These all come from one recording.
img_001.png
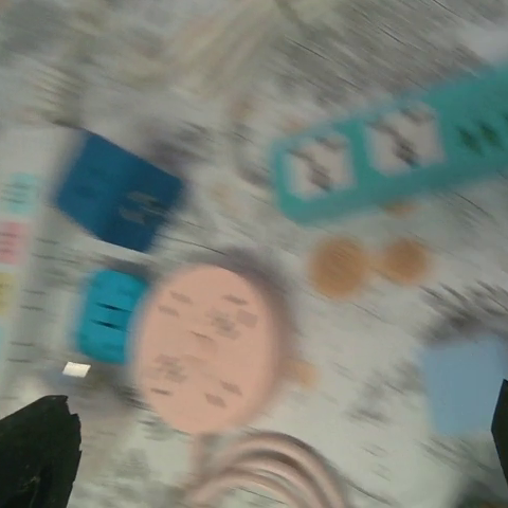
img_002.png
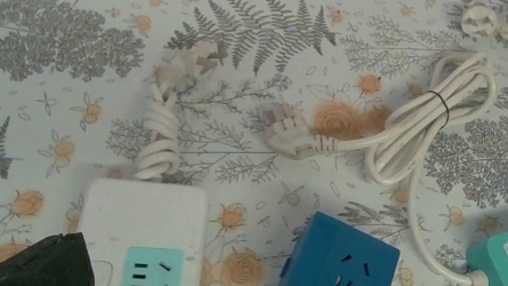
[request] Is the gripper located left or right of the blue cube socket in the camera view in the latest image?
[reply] left
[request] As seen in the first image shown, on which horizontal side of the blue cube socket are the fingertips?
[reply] right
